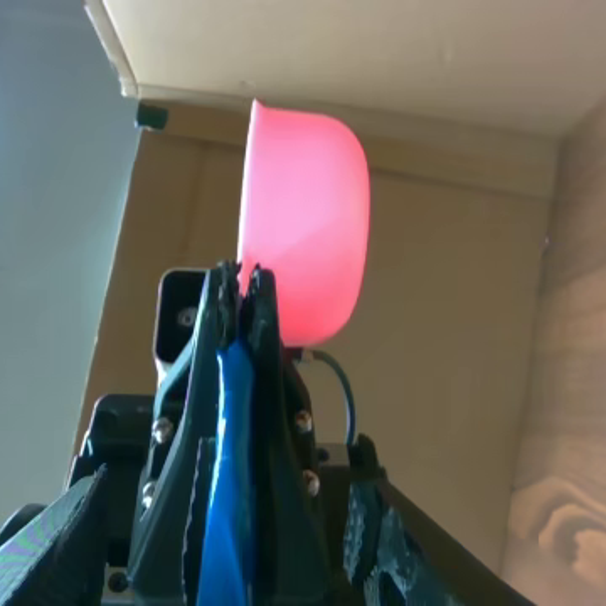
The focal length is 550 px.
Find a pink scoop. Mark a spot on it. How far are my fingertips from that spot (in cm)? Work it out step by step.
Where the fingertips would meet: pixel (235, 502), depth: about 9.5 cm
Pink scoop: pixel (303, 221), depth: about 14.3 cm
Forward = object depth - fingertip depth = 14.3 - 9.5 = 4.8 cm
Right of the fingertips: about 1.8 cm
Down from the fingertips: about -5.6 cm
Distance = sqrt(forward^2 + right^2 + down^2) = sqrt(4.8^2 + 1.8^2 + (-5.6)^2) = 7.6 cm
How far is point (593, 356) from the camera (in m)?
0.684
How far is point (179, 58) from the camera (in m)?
0.890
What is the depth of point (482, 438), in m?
0.867
